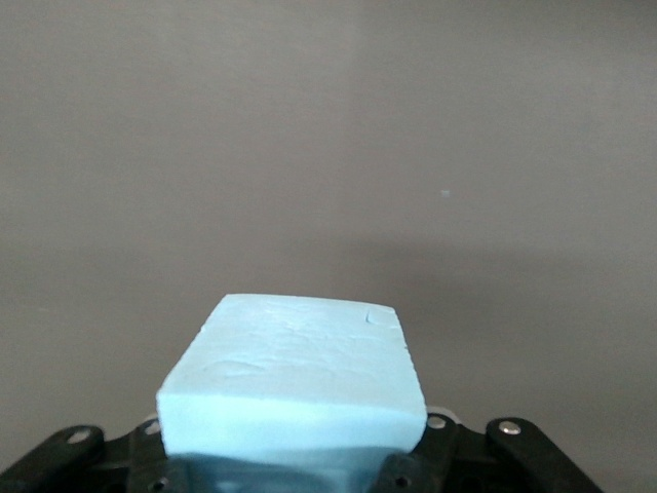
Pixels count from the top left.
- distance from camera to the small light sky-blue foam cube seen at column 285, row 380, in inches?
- 4.1 in
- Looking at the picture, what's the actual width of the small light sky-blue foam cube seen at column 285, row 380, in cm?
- 6.5 cm
